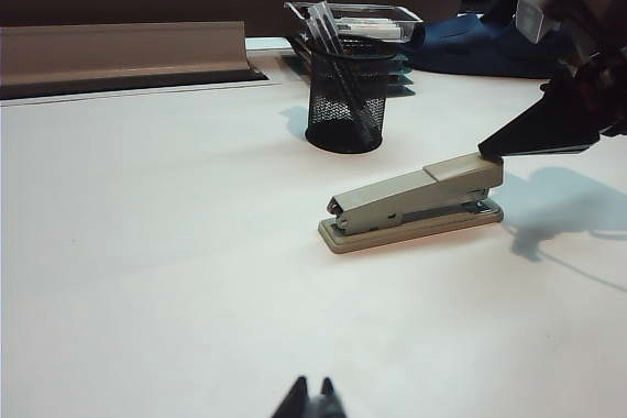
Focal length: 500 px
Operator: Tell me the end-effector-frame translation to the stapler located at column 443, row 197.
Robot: Right: 7.1 centimetres, down: 11.1 centimetres and forward: 27.7 centimetres
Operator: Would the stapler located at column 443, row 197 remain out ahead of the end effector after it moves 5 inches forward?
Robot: Yes
